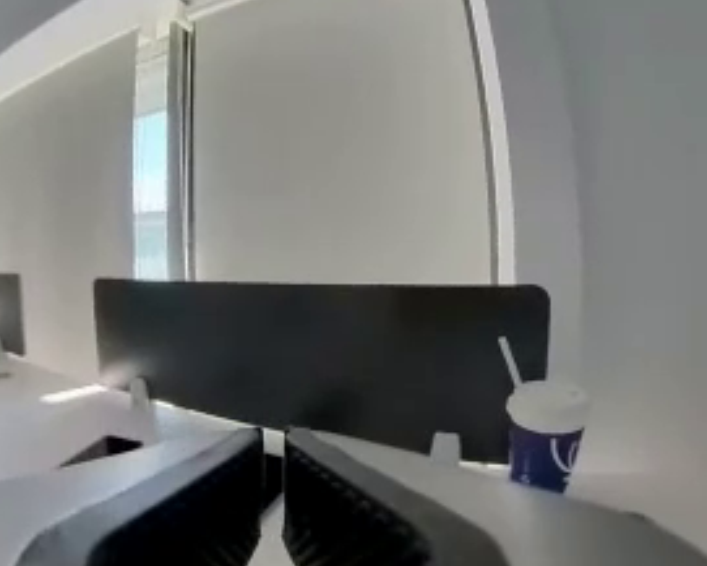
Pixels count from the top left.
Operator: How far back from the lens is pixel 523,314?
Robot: 19.1 in from the camera.
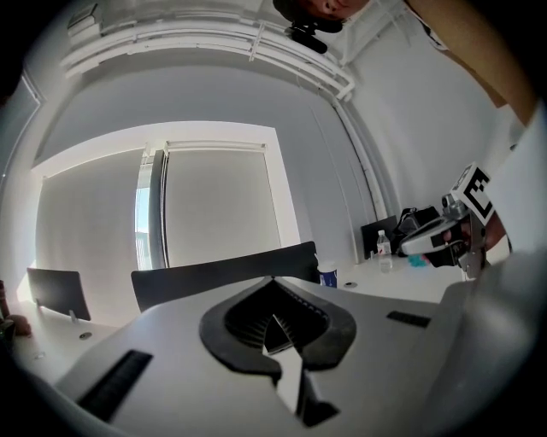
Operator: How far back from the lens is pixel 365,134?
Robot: 56.8 in from the camera.
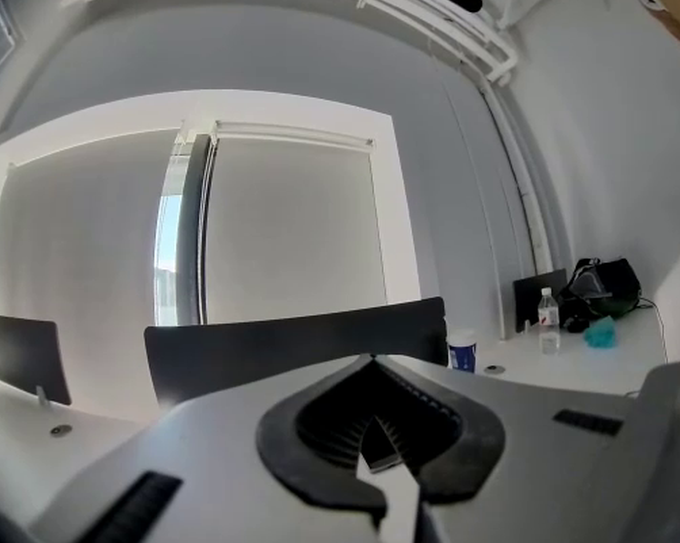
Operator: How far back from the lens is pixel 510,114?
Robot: 44.9 in from the camera.
